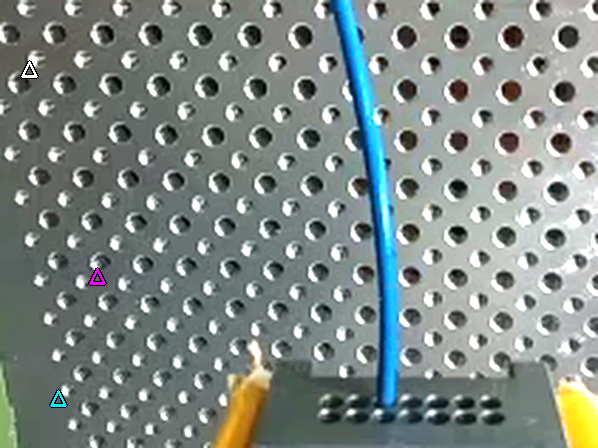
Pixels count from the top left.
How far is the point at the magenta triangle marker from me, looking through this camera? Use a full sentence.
The point at the magenta triangle marker lies at roughly 0.402 m from the camera.
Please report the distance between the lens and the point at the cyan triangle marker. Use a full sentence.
In this image, the depth of the point at the cyan triangle marker is roughly 0.437 m.
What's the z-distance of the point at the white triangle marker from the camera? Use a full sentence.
The point at the white triangle marker lies at roughly 0.370 m from the camera.
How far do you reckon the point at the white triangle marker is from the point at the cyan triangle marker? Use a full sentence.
The Euclidean distance from the point at the white triangle marker to the point at the cyan triangle marker measures 0.164 m.
